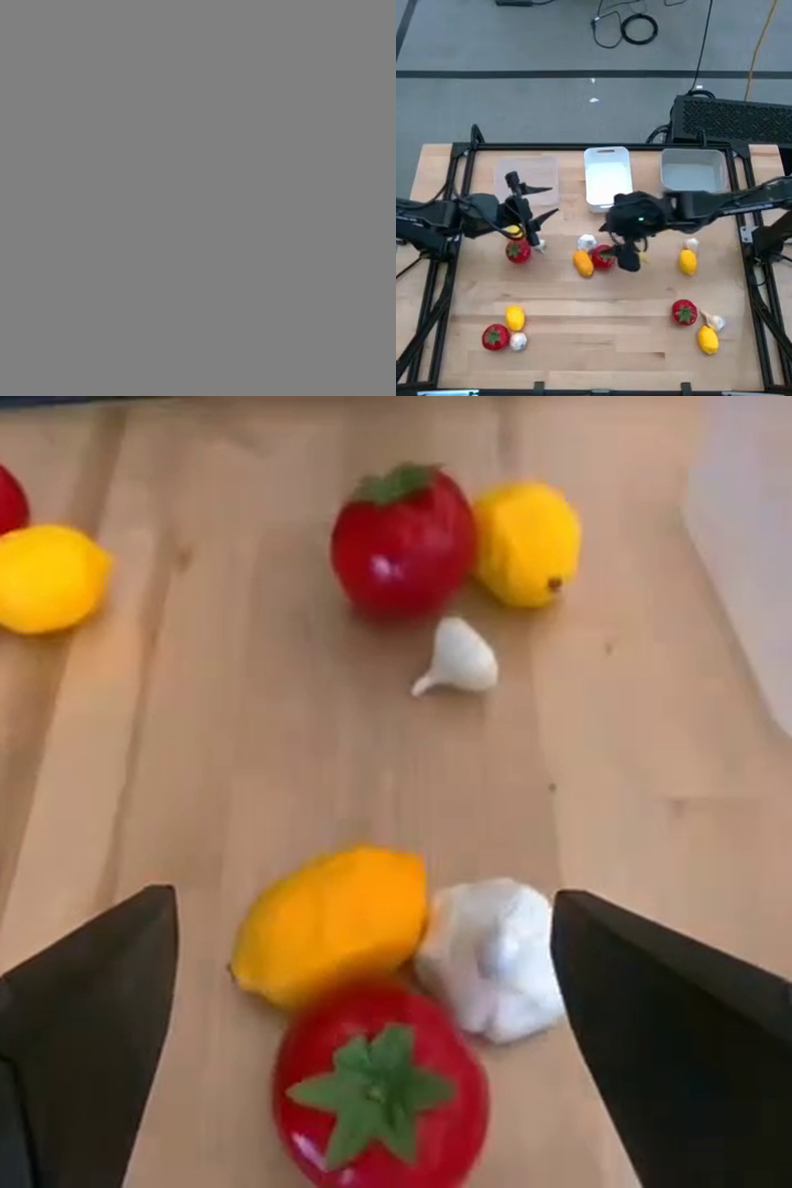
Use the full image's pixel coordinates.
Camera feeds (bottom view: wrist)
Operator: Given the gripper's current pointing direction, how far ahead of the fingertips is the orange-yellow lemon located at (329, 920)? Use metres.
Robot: 0.115
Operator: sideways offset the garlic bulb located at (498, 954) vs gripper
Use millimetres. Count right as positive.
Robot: 50
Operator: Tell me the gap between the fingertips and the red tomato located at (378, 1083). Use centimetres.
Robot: 11.1
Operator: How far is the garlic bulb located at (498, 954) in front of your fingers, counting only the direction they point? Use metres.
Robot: 0.101
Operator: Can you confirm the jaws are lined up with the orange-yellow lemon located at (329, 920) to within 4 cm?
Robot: No
